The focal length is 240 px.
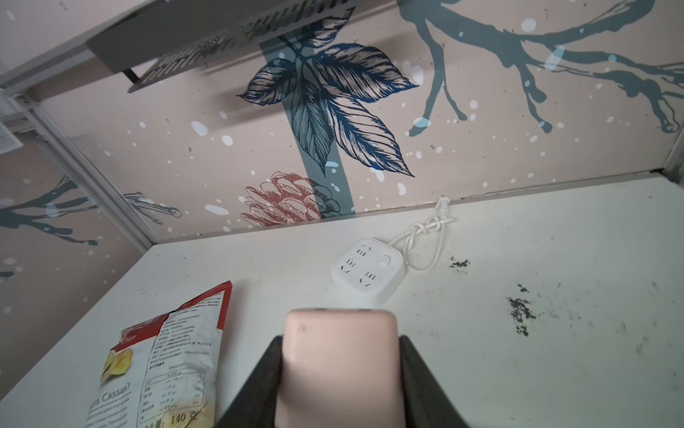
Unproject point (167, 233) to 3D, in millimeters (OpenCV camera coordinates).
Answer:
(-517, 64, 715)

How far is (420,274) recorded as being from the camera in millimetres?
372

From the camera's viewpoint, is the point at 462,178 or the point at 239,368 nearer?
the point at 239,368

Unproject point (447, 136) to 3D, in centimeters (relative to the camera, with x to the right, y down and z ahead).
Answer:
(20.2, -13.0, 45.3)

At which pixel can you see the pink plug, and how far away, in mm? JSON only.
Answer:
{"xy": [338, 366], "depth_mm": 79}

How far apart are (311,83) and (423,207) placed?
1.053 ft

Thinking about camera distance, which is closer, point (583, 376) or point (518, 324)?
point (583, 376)

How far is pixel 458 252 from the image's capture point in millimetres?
383

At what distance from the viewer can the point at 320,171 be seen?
53.4 centimetres

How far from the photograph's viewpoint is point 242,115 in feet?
1.613

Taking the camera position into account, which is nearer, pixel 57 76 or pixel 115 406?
pixel 115 406

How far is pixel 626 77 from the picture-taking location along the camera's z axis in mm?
360

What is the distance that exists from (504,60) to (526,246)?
271 millimetres

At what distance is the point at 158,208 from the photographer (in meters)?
0.666

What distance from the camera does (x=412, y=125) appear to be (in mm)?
453

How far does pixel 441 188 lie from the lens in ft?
1.666

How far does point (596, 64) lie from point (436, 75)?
0.226 m

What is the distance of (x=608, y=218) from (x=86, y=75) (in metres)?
0.959
